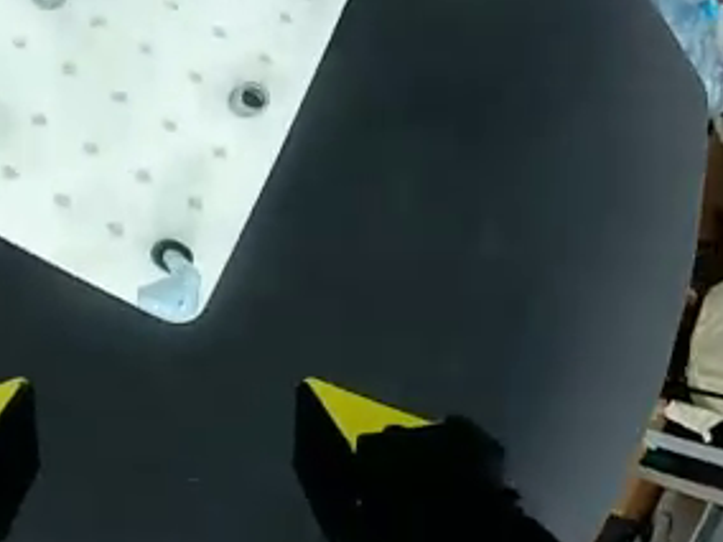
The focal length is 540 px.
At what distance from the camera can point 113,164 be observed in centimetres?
15.9

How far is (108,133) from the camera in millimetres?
157

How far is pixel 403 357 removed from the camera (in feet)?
0.773

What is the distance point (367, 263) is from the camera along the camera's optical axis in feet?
0.724

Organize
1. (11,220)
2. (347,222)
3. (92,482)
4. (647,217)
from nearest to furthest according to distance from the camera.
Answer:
(11,220) < (92,482) < (347,222) < (647,217)

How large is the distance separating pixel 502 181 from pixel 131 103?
17.8cm

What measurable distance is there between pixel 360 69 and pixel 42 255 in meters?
0.143

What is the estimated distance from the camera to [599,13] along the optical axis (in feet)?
1.020

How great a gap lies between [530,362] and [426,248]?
0.333 ft

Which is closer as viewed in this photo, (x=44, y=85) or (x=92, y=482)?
(x=44, y=85)

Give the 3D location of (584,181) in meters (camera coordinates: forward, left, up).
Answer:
(0.299, -0.136, 0.046)

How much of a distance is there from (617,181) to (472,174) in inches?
5.44

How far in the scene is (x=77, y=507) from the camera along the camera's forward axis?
0.170m

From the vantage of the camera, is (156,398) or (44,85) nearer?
(44,85)

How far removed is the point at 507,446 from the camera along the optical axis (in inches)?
11.18

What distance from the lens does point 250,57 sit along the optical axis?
0.592 feet

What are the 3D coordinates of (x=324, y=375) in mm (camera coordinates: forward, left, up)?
(216, 14, -42)

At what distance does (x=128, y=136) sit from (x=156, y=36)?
0.122 feet

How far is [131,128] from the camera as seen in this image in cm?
16.1

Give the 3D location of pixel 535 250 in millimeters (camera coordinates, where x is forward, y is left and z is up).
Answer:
(278, -94, 8)

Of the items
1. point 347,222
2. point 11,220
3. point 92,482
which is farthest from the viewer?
point 347,222

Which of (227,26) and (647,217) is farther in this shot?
(647,217)

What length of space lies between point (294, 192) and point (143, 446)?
0.364 ft
